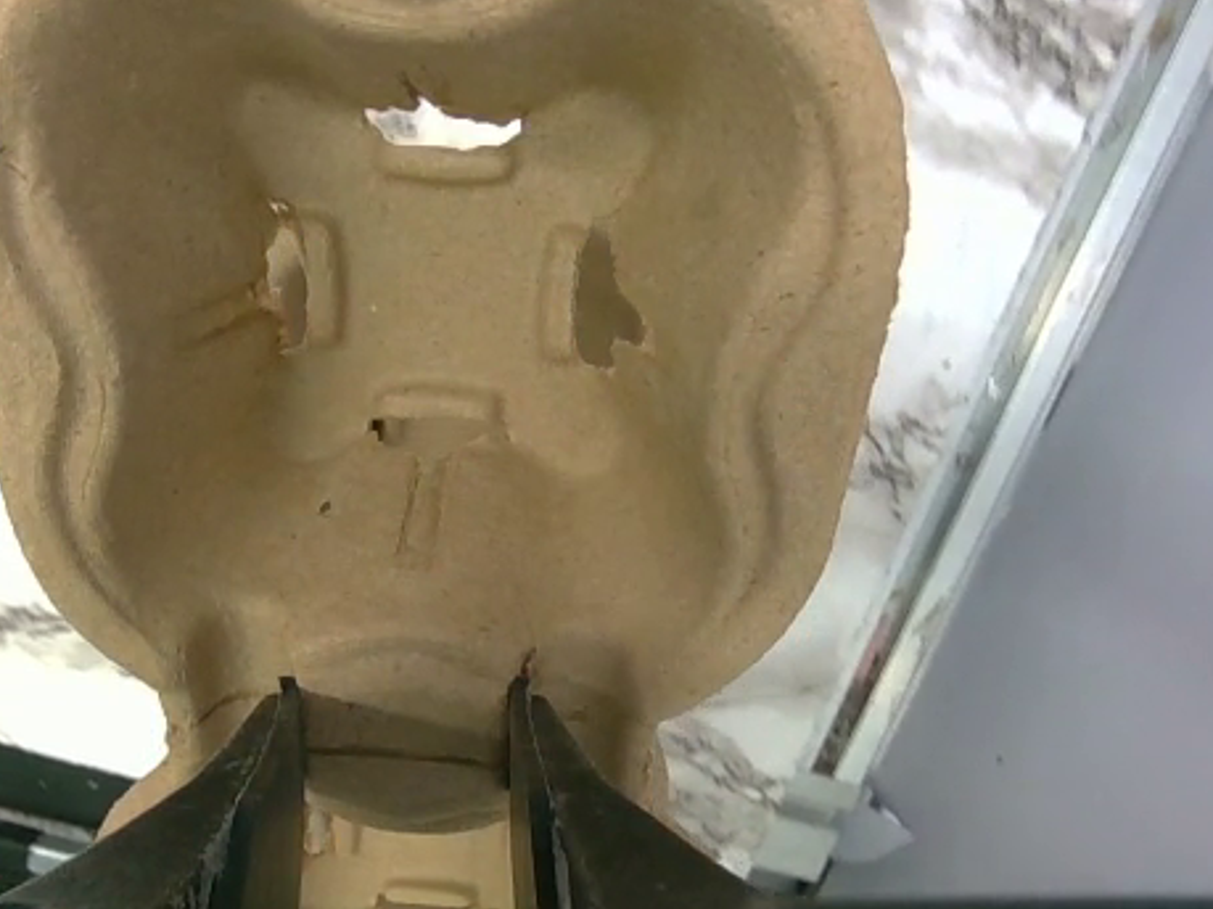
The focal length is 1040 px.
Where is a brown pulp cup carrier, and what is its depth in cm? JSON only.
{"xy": [384, 421], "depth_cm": 16.0}
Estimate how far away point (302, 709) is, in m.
0.143
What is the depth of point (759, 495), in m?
0.122
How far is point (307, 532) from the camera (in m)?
0.153
